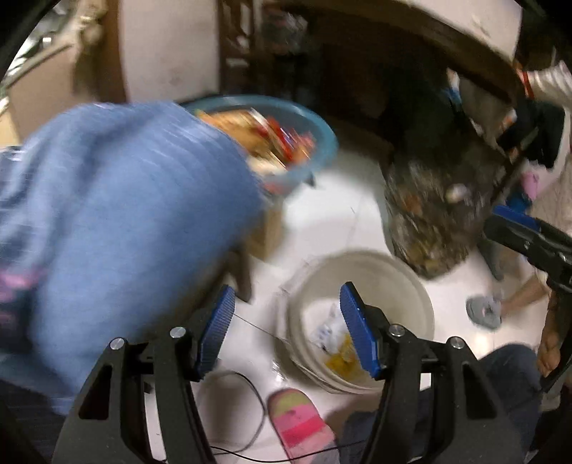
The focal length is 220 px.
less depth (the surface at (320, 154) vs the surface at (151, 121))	the surface at (151, 121)
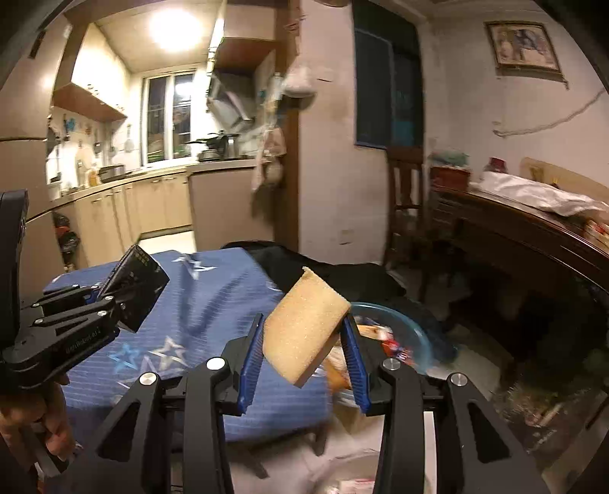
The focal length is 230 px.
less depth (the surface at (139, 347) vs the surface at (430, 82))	the surface at (139, 347)
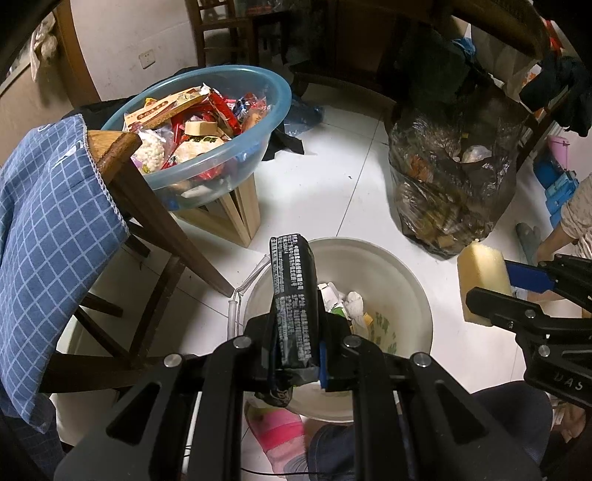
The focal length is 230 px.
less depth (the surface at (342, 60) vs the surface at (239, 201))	the surface at (239, 201)
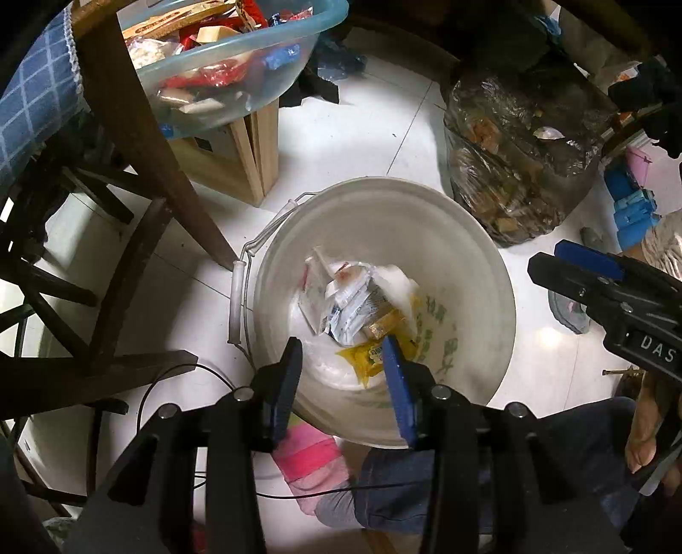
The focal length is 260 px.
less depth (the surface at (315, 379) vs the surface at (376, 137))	the surface at (315, 379)
